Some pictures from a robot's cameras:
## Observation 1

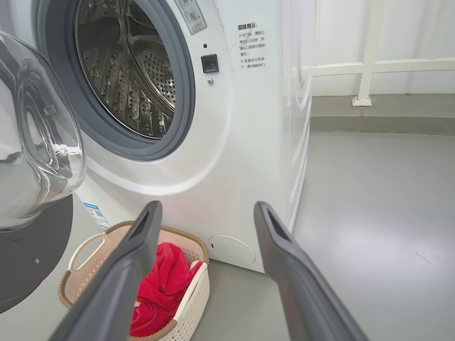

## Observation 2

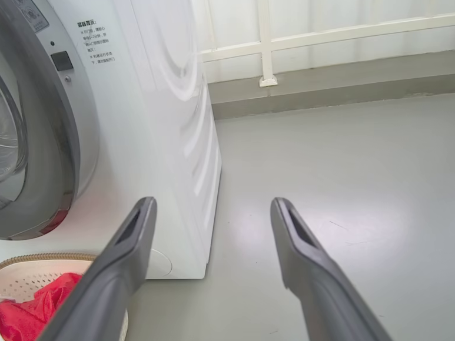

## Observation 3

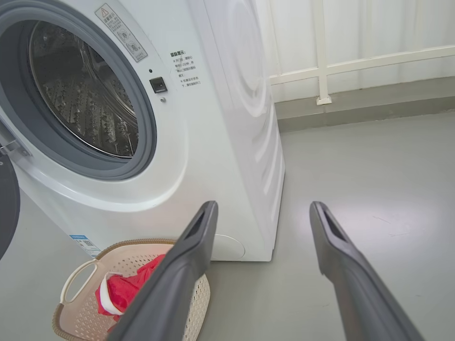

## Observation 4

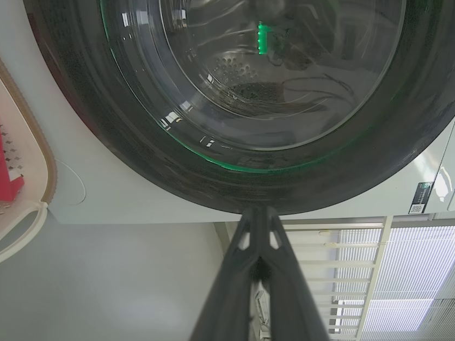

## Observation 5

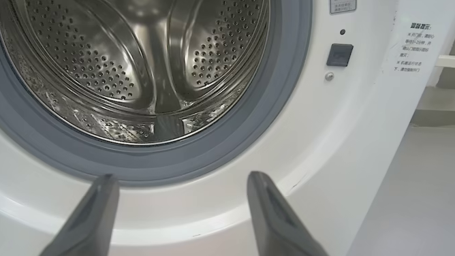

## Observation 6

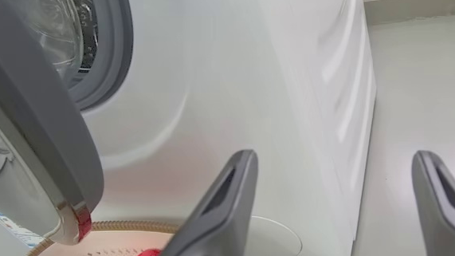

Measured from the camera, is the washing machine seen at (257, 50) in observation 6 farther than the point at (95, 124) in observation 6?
No.

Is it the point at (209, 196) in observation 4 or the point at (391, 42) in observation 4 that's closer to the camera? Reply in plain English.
The point at (391, 42) in observation 4.

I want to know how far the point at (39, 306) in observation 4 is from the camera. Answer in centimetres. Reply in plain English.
About 56.1 centimeters from the camera.

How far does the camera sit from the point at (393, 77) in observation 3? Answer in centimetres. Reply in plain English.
About 118.6 centimeters from the camera.

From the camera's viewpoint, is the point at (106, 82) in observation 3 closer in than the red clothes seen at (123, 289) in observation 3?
No.

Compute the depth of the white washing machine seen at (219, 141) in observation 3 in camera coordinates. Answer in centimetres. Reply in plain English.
Somewhere near 40.1 centimeters.

